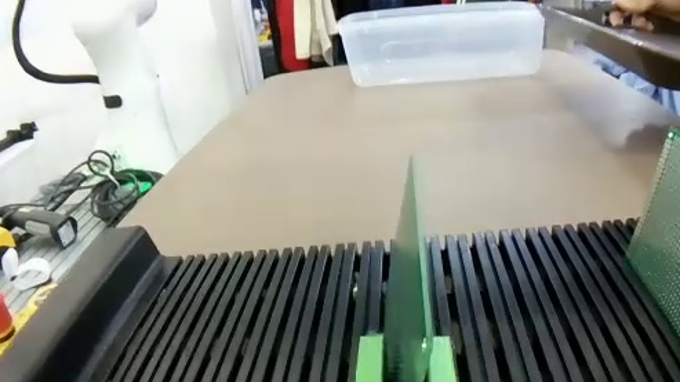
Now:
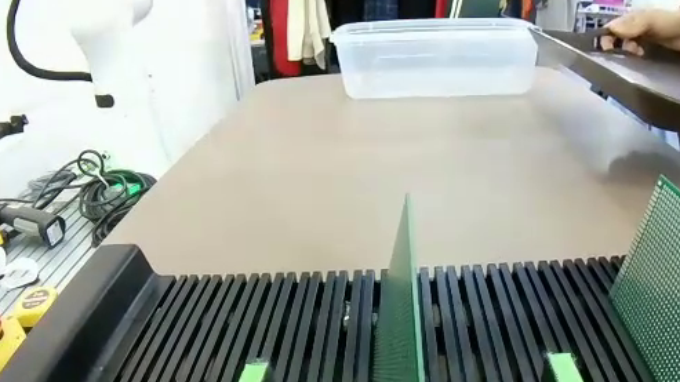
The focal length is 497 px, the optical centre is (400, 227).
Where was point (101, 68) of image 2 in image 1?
[107, 68]
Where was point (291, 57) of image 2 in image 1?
[299, 55]
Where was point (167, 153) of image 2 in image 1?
[176, 150]
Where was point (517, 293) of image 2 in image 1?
[531, 257]
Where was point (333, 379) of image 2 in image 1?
[341, 348]
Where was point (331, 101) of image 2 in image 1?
[339, 90]
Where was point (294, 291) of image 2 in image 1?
[302, 265]
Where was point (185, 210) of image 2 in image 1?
[193, 197]
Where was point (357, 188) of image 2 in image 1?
[366, 168]
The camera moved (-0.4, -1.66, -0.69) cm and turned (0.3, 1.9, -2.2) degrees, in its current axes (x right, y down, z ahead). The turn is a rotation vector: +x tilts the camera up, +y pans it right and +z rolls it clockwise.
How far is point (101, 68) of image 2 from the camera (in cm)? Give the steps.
Same point in image 1: (107, 68)
Lens distortion: too large to triangulate
Depth by eye: about 74.0 cm
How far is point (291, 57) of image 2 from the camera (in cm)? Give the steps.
Same point in image 1: (299, 55)
Lens distortion: too large to triangulate
Depth by eye: about 194.0 cm
